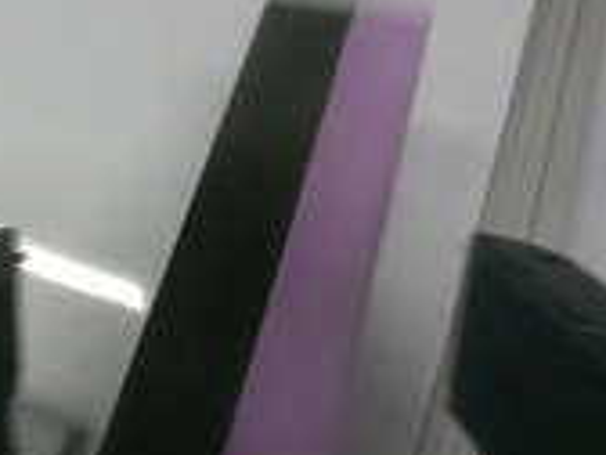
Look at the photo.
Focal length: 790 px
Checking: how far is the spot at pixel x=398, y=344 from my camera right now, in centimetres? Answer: Roughly 16.6 centimetres from the viewpoint.
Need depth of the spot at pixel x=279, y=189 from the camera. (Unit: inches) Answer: About 4.8 inches from the camera.
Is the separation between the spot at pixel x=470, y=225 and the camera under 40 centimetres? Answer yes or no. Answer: yes
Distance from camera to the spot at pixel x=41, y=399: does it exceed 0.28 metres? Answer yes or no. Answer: no
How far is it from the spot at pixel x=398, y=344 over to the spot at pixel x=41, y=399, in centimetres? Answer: About 7.4 centimetres.
